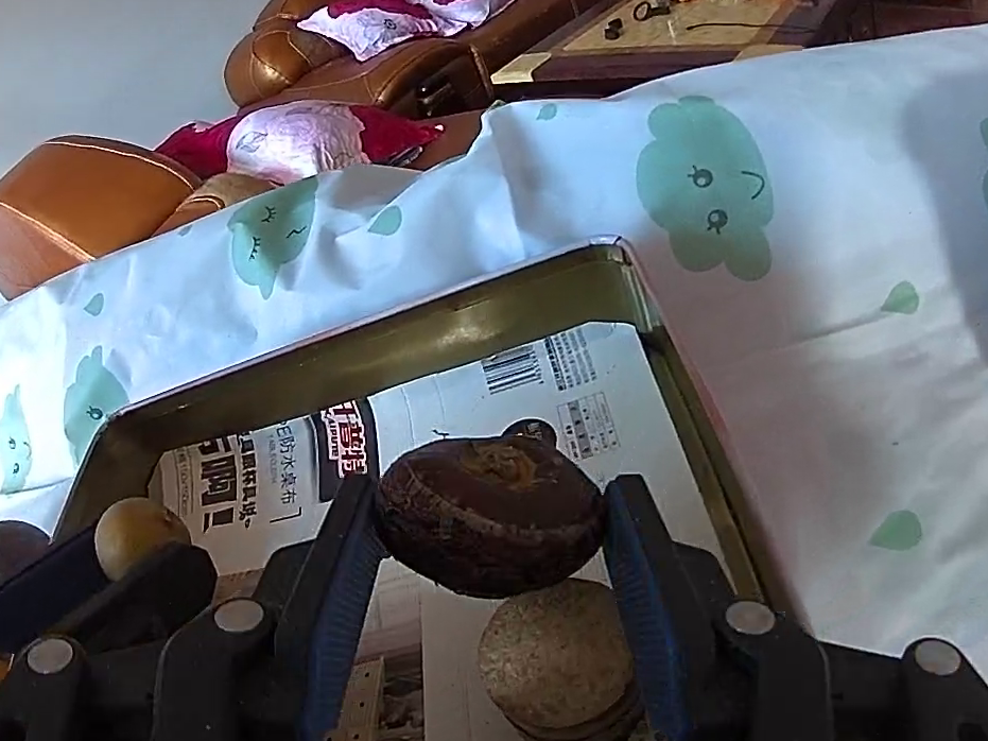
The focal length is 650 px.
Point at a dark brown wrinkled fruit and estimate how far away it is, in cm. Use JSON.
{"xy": [491, 522], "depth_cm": 10.3}
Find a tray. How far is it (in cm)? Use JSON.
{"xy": [375, 358], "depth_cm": 21.3}
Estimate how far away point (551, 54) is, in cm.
159.5
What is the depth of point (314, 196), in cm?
26.8
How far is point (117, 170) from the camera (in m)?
1.11
